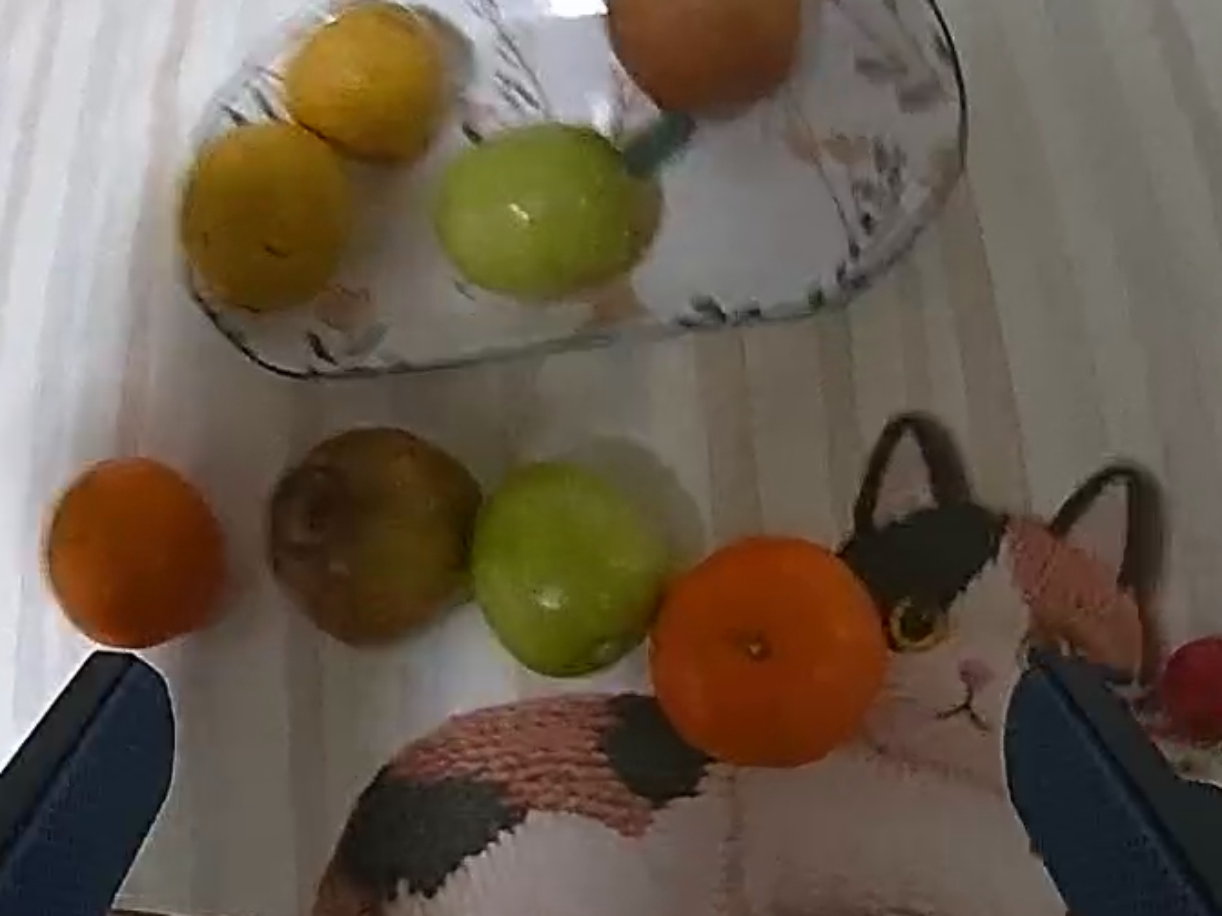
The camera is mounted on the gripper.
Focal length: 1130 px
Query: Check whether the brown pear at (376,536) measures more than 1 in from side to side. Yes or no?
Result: yes
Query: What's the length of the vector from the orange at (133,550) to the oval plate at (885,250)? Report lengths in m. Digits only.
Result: 0.251
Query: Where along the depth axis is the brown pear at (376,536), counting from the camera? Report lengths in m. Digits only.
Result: 0.306
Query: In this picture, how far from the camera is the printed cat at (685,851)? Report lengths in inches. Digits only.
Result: 12.0
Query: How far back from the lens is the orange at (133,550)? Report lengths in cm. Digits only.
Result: 33.6
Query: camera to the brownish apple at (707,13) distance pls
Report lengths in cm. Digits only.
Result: 33.1
